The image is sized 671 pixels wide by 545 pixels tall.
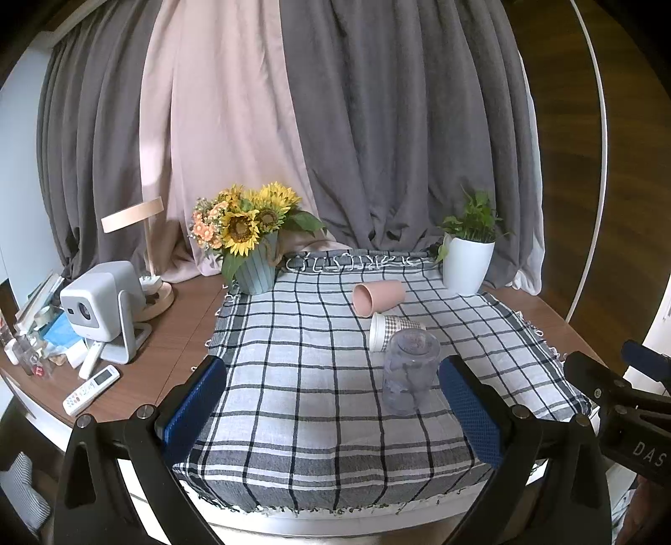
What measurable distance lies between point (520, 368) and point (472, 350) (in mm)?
110

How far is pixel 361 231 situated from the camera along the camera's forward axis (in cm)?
73.9

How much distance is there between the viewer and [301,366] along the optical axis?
0.428m

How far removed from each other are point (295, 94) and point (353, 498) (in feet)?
2.874

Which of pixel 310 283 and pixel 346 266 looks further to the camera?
pixel 346 266

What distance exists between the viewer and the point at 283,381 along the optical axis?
39.6 cm

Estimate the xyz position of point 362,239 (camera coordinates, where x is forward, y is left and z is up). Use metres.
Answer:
(0.754, -0.089, 0.136)

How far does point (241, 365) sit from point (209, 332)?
0.148m

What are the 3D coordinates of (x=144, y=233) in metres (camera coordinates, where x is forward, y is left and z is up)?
(0.615, 0.568, 0.156)

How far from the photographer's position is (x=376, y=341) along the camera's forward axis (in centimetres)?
42.2

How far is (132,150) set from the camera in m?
0.542

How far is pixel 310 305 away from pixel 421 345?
34.3 centimetres

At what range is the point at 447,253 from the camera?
58.9cm

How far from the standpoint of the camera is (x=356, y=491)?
239 millimetres

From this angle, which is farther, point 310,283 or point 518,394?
point 310,283

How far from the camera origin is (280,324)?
1.748 ft

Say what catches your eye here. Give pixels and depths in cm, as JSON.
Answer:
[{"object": "checked cloth", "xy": [302, 377], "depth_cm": 40.5}]

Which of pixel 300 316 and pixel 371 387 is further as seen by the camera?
pixel 300 316
